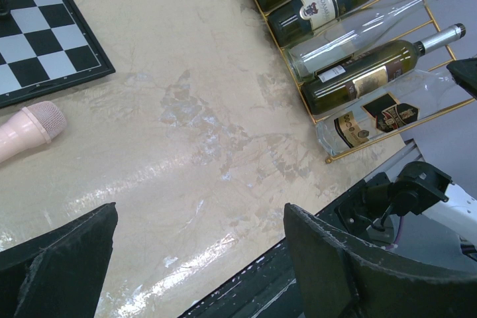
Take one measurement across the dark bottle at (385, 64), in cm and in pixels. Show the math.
Physical span: about 6.6 cm
Edges: (377, 47), (392, 79)
Apparent span = sqrt((392 - 377)^2 + (79 - 47)^2) = 35 px
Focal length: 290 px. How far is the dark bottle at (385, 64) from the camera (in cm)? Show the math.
Depth = focal length * physical span / apparent span = 290 * 6.6 / 35 = 54.7 cm
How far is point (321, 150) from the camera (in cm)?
60.0
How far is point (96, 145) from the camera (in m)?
0.396
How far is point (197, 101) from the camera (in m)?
0.493
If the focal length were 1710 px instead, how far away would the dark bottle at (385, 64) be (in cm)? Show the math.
Depth = focal length * physical span / apparent span = 1710 * 6.6 / 35 = 322.5 cm
